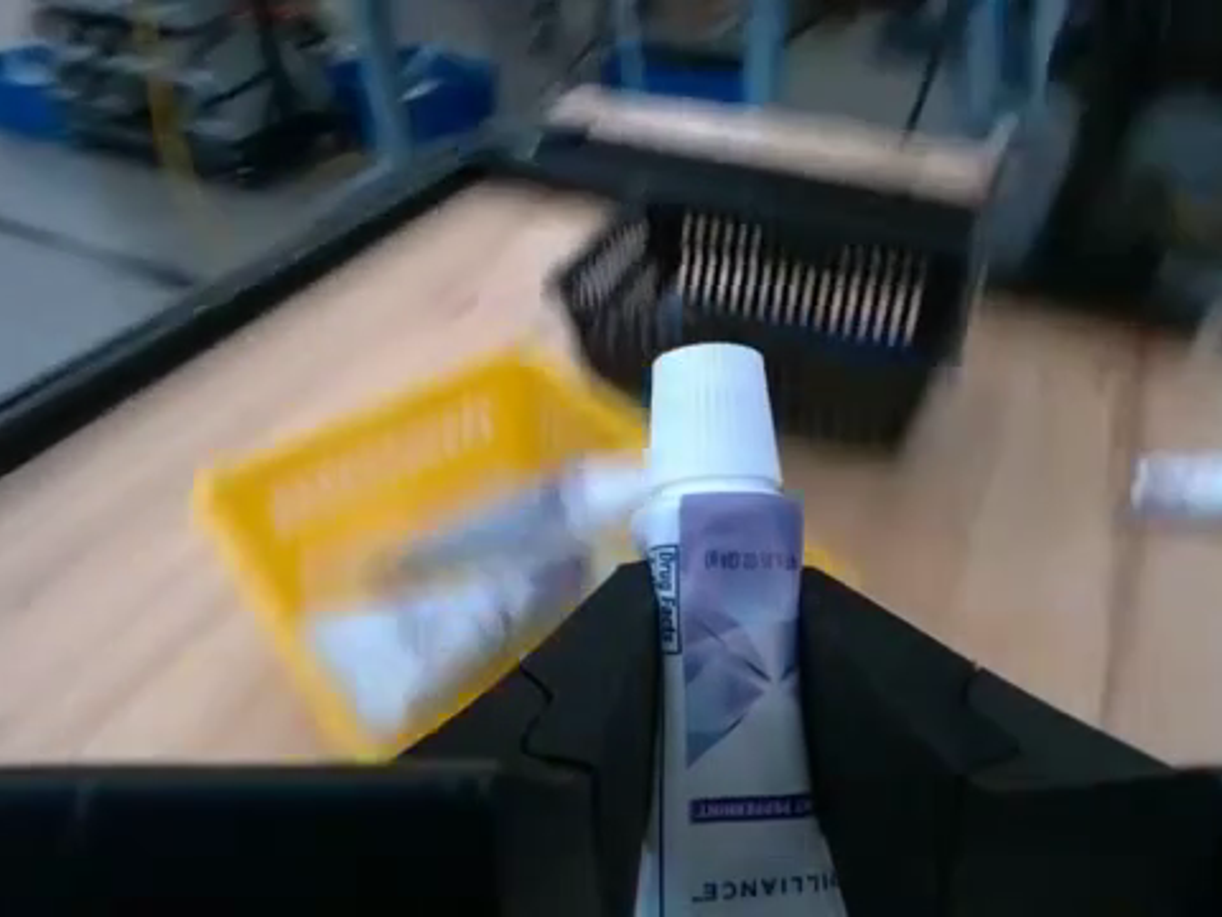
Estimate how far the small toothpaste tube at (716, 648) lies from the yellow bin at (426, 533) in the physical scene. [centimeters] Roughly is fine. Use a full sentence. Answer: The 3D distance between the yellow bin at (426, 533) and the small toothpaste tube at (716, 648) comes to 16 cm.
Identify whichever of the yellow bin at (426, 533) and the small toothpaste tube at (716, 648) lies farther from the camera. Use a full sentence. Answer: Looking at the yellow bin at (426, 533) and the small toothpaste tube at (716, 648), the one further back is the yellow bin.
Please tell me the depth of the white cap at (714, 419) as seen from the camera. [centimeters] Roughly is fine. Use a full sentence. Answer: The z-distance from the camera to the white cap at (714, 419) is 10 cm.
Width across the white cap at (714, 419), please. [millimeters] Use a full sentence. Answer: The real-world width of the white cap at (714, 419) is close to 16 mm.
